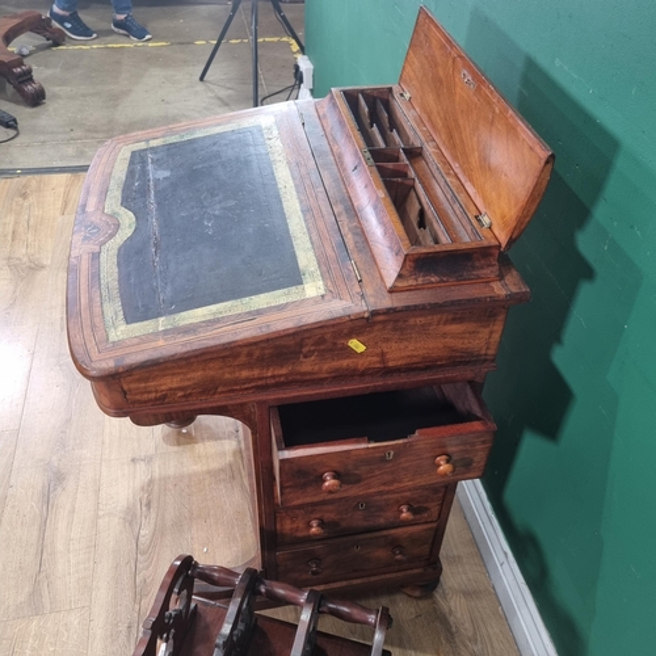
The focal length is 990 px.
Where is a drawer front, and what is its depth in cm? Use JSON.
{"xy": [382, 466], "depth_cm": 155.9}
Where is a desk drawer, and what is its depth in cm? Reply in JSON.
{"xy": [379, 444], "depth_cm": 152.8}
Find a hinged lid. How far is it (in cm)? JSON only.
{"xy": [476, 130], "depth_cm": 152.5}
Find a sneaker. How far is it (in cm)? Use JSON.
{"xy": [72, 25], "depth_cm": 477.2}
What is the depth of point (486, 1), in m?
1.749
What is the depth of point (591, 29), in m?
1.448
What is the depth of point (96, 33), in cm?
488.4
